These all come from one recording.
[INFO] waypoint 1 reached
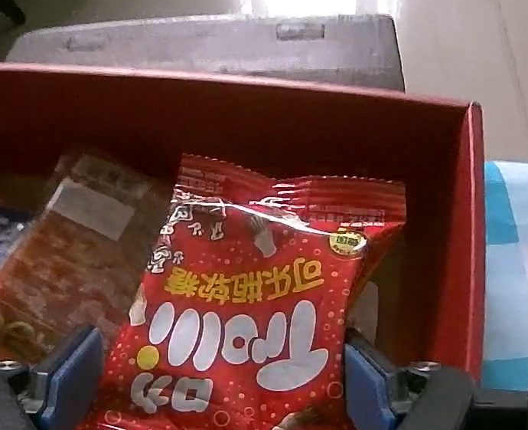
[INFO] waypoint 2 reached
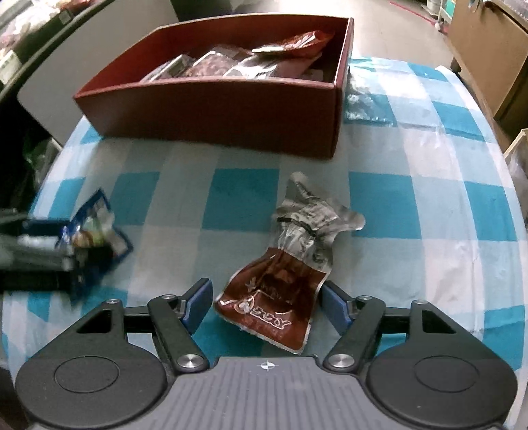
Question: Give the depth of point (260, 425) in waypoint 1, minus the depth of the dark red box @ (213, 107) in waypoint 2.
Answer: -5.7 cm

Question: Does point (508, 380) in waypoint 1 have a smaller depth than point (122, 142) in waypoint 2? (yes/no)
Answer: yes

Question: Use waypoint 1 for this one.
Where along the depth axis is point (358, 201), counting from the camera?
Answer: approx. 14.8 cm

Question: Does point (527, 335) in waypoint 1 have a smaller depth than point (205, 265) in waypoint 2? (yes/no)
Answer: no

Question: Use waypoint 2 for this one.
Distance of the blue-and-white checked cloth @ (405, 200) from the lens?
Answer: approx. 17.3 cm

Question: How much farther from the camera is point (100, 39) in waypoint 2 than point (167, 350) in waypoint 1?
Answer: 25.6 cm

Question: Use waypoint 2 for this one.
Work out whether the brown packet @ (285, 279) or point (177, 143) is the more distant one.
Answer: point (177, 143)

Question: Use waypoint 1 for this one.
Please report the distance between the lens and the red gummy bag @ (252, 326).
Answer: approx. 13.3 cm

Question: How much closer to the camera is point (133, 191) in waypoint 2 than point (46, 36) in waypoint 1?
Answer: 16.2 cm

